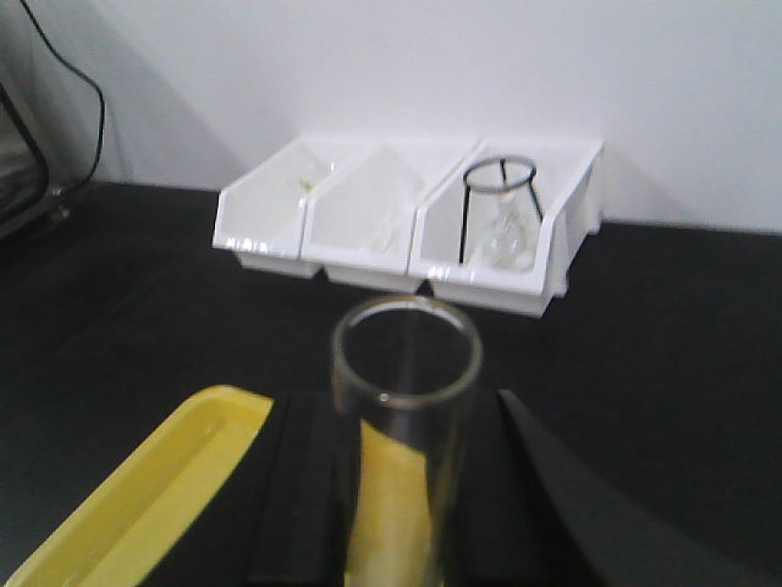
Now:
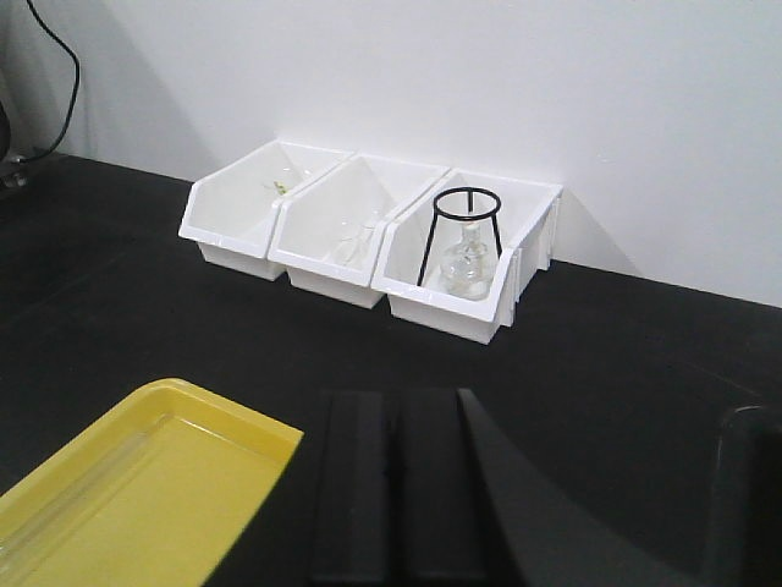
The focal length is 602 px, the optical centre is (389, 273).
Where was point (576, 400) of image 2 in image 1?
[641, 366]
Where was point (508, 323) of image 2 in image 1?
[561, 293]
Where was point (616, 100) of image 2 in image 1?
[649, 42]
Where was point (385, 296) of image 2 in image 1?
[426, 280]
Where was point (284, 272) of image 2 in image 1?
[320, 268]
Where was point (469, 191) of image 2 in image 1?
[501, 162]
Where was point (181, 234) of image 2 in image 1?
[215, 244]
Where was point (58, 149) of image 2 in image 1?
[94, 177]
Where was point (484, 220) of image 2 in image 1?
[520, 190]
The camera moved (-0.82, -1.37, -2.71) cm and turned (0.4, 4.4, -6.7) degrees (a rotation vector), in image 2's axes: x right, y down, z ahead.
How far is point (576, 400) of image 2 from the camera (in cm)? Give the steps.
In image 1: (641, 366)
Lens distortion: small
Without the rotation = (641, 366) rotated by (-0.4, -4.4, 6.7) degrees = (576, 393)
Shift in y = 393 - 400 = -7 px, too small to triangulate
Depth by eye ~ 61.6 cm
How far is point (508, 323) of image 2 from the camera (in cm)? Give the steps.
In image 1: (561, 293)
Lens distortion: small
Without the rotation = (561, 293) rotated by (-0.4, -4.4, 6.7) degrees = (508, 314)
Shift in y = 314 - 323 = -9 px, too small to triangulate
Depth by eye ~ 71.4 cm
